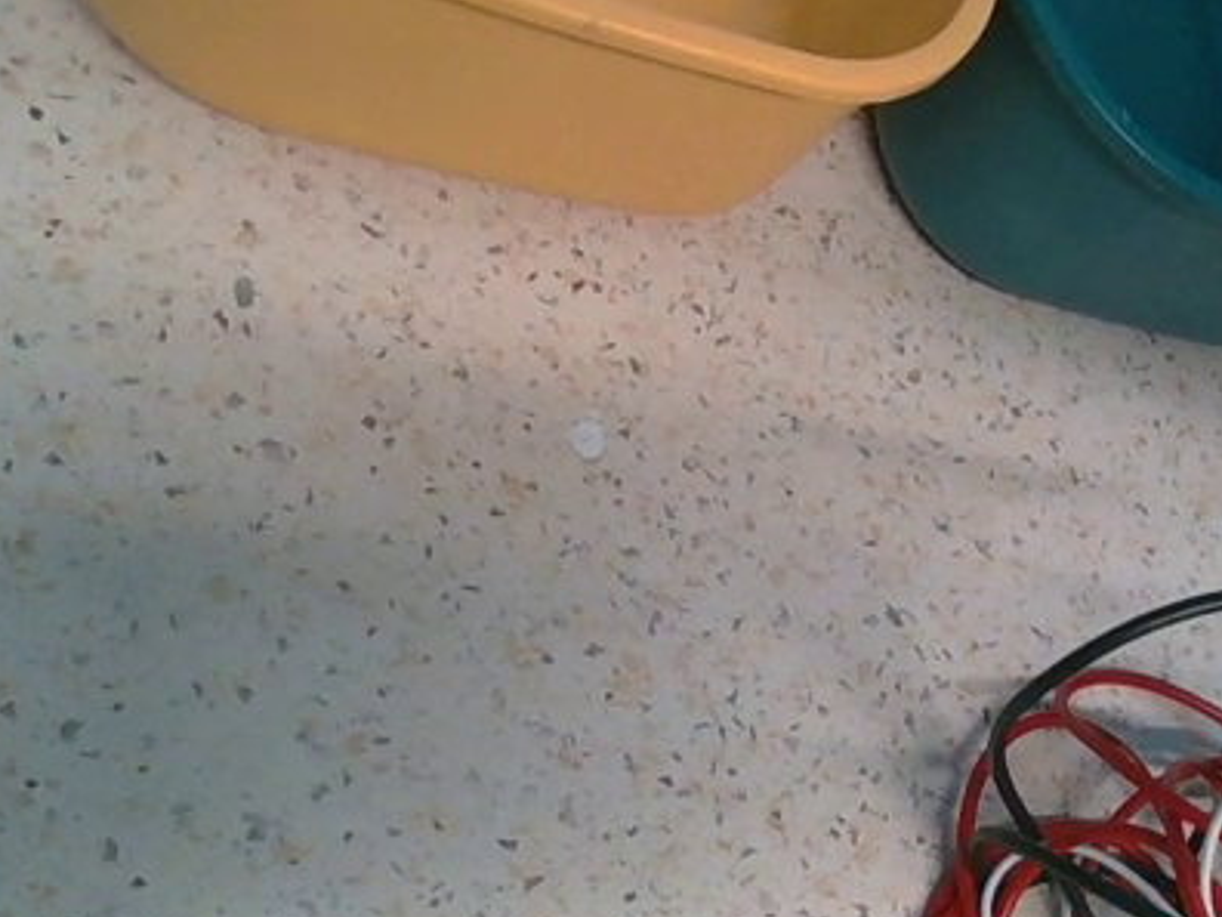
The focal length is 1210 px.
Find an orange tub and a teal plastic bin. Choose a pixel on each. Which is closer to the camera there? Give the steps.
Orange tub: at (637, 41), depth ≈ 17.4 cm
Teal plastic bin: at (1211, 128), depth ≈ 34.7 cm
Depths: 17.4 < 34.7
Answer: orange tub
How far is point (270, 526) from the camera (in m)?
0.194
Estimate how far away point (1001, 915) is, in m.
0.228
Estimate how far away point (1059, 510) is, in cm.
28.2
